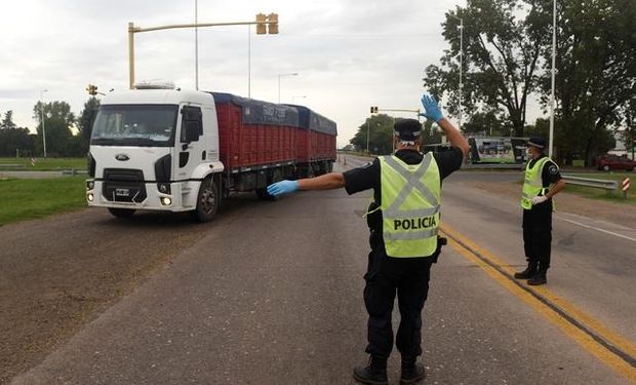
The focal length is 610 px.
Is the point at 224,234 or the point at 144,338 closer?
the point at 144,338

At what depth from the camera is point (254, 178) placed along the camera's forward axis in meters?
16.7

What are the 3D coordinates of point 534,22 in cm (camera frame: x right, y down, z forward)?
(1851, -1453, 5238)

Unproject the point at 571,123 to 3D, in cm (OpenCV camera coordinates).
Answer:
(2103, -569, 5084)

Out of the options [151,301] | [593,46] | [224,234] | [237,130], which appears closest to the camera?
[151,301]

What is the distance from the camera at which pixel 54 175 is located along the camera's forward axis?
36.0m

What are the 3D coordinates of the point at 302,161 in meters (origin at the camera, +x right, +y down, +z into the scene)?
(-0.60, -1.16, 23.20)

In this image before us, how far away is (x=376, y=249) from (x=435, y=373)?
3.26ft

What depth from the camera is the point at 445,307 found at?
5.96m

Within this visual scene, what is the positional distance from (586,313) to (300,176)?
1813 cm

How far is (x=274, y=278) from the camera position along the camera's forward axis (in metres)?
7.27

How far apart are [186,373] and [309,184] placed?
1.58 m

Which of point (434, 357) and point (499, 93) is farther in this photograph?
point (499, 93)

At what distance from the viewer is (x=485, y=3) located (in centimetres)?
5484

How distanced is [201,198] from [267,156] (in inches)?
206

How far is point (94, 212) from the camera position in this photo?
14.8 metres

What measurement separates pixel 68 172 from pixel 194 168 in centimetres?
2488

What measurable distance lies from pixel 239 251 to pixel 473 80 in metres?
49.6

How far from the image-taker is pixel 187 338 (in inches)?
196

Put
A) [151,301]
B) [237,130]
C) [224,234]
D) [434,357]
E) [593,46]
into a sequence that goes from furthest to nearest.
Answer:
[593,46] → [237,130] → [224,234] → [151,301] → [434,357]

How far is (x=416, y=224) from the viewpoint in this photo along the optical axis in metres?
3.93

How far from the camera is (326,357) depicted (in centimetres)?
452

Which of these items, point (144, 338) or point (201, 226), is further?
point (201, 226)
